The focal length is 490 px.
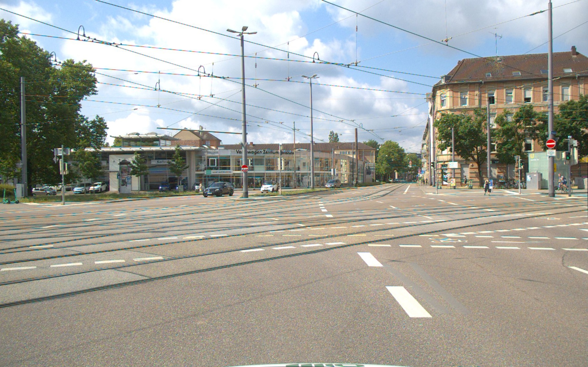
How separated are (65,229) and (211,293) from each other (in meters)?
11.6

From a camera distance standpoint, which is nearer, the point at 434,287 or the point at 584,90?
the point at 434,287

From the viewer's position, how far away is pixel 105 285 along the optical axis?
7020 millimetres

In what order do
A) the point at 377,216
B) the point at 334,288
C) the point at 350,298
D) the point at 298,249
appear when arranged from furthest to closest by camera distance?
the point at 377,216 → the point at 298,249 → the point at 334,288 → the point at 350,298

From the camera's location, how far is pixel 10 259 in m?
9.56

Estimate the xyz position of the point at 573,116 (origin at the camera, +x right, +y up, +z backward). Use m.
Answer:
(35.46, 7.82, -63.80)

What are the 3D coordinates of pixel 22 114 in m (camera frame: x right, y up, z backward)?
(-28.84, 6.59, -51.69)

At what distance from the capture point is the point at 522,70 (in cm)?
7590

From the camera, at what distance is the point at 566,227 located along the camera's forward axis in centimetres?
1422

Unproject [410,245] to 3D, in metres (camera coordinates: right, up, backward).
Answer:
(2.47, -1.36, -10.92)

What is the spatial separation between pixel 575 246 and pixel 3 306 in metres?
10.8

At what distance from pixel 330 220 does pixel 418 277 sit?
33.3 feet

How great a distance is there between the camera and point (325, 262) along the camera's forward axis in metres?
8.73

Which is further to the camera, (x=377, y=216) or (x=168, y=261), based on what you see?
(x=377, y=216)

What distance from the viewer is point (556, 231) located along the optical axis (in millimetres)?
13552

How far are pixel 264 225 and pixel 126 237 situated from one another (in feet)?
14.6

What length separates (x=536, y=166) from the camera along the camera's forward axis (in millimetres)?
57167

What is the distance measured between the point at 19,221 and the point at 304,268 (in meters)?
16.6

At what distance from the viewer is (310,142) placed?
2522 inches

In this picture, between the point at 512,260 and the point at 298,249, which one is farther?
the point at 298,249

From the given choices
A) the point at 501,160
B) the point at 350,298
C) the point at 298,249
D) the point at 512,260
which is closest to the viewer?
the point at 350,298

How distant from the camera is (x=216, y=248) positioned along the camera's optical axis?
10642mm

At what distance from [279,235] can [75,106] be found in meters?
61.1
